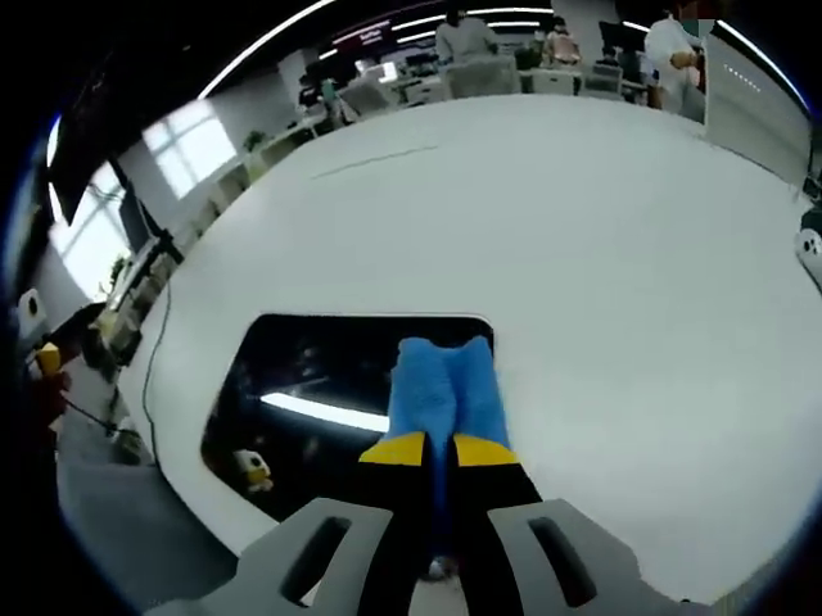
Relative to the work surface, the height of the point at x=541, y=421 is 0.000 metres.
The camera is 0.144 metres above the work surface.
